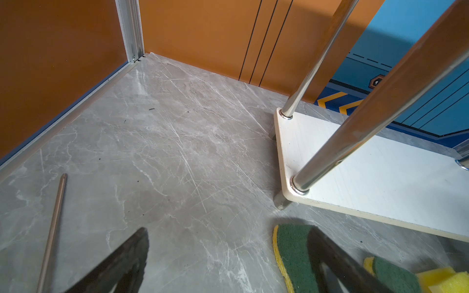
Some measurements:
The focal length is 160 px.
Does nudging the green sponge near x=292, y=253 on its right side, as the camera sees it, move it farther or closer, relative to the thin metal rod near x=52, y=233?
closer
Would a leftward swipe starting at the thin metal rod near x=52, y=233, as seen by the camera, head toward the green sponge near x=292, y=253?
no
